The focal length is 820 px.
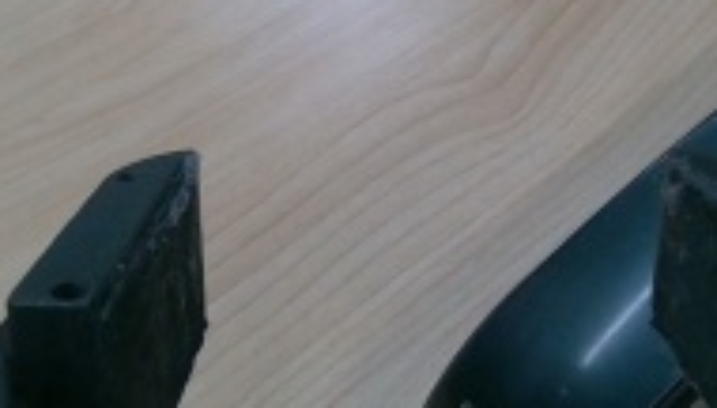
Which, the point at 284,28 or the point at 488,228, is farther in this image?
the point at 284,28

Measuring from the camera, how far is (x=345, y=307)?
260mm

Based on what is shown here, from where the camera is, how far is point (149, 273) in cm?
8.3

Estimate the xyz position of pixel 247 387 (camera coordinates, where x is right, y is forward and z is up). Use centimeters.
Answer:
(-3.3, 24.9, -5.5)

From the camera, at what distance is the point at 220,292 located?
27.0 centimetres

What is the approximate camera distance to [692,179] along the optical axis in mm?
94

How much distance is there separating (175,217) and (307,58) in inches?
9.73

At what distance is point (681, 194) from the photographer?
96 mm

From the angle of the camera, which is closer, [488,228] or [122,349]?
[122,349]

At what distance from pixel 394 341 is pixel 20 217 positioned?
0.15 meters

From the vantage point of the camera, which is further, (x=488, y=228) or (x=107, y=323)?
(x=488, y=228)

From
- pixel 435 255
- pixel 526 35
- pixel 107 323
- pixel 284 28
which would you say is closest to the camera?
pixel 107 323

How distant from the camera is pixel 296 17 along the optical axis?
34.8 cm

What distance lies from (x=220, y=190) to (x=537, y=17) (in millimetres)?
143

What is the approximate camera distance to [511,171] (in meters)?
0.28

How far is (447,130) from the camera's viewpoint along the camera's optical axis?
0.30 m

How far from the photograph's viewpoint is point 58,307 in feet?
0.23

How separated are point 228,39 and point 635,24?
16.5 cm

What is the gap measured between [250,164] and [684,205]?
0.22m

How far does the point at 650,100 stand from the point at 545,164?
0.05 metres

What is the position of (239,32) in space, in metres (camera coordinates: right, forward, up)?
(-0.051, 0.347, 0.074)

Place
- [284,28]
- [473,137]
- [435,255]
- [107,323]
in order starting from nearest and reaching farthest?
[107,323], [435,255], [473,137], [284,28]

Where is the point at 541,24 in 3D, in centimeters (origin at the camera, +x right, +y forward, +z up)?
(7.3, 32.3, 7.1)
